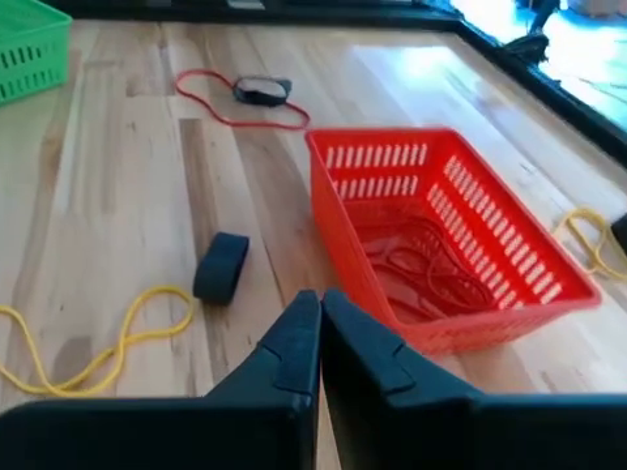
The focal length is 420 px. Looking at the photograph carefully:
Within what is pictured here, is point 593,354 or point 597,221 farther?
point 597,221

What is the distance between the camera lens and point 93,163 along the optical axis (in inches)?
11.86

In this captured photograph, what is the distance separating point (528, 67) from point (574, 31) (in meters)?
4.101

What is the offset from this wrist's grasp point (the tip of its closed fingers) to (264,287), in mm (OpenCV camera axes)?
(-32, 12, 140)

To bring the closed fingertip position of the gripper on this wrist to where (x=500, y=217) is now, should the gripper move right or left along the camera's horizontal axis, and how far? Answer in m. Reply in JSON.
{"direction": "right", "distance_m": 0.109}

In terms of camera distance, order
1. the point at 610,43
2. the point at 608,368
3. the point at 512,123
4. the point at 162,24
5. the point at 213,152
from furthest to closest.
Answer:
the point at 610,43 → the point at 162,24 → the point at 512,123 → the point at 213,152 → the point at 608,368

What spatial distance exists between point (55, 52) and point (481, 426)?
0.416 metres

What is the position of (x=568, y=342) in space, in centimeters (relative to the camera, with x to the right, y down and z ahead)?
(15.1, 6.4, 26.1)

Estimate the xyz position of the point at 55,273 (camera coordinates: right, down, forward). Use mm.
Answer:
(-147, 22, 230)

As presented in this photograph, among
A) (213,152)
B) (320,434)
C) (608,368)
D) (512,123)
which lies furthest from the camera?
(512,123)

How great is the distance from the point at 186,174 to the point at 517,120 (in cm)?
35.2

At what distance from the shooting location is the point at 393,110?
1.425 feet

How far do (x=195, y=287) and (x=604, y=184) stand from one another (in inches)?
14.76

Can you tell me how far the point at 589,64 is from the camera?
325.1 cm

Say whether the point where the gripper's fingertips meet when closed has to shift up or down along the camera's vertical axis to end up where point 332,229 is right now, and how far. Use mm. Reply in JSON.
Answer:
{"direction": "up", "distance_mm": 23}

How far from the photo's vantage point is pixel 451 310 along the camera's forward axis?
25.7cm

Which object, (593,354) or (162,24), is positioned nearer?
(593,354)

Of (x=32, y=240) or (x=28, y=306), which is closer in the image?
(x=28, y=306)

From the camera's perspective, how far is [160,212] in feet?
0.911

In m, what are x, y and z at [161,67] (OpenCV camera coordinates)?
(-0.156, -0.171, 0.422)

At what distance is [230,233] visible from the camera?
0.277 metres

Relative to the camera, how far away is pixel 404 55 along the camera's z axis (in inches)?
21.45

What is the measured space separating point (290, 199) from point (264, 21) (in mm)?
346

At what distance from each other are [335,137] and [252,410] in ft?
0.846

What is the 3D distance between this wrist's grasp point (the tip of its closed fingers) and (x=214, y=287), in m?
0.126

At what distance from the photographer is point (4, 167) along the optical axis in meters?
0.281

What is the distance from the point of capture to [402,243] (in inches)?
11.59
